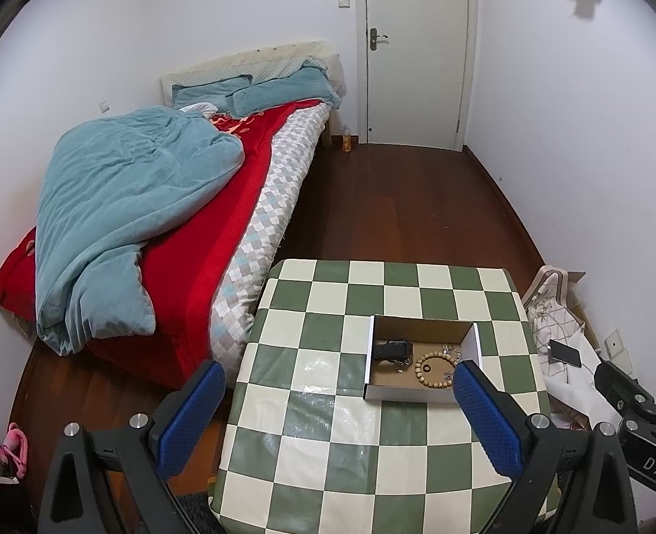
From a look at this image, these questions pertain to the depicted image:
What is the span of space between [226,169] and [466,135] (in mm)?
2115

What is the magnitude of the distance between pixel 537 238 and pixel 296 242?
1.246 metres

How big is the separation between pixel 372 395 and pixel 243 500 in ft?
0.861

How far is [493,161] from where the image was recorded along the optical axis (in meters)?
1.587

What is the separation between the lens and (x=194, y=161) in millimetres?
742

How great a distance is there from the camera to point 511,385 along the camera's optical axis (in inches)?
15.02

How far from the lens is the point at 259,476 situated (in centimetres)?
31.7

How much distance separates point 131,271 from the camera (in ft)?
1.550

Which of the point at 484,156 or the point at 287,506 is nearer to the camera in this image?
the point at 287,506

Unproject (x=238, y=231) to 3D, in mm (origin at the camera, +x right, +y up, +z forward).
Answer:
(-223, 90, 667)

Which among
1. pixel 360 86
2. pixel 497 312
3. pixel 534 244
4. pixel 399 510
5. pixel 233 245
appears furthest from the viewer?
pixel 360 86

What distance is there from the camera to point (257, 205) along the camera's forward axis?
769 mm

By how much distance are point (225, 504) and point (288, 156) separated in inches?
42.49

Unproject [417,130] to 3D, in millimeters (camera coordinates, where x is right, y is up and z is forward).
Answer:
(743, 1163, 2071)

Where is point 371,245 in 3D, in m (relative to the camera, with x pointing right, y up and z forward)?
(0.208, 0.103, 1.305)

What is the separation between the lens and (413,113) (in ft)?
6.425

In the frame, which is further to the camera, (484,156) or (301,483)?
(484,156)

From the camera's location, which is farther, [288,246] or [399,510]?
[288,246]

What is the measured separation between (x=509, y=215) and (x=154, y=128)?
1953mm

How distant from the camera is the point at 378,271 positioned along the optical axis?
592 mm

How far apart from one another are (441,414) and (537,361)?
0.771 feet

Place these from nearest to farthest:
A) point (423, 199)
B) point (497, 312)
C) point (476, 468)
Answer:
point (476, 468) → point (497, 312) → point (423, 199)

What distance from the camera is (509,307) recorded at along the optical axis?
498 mm
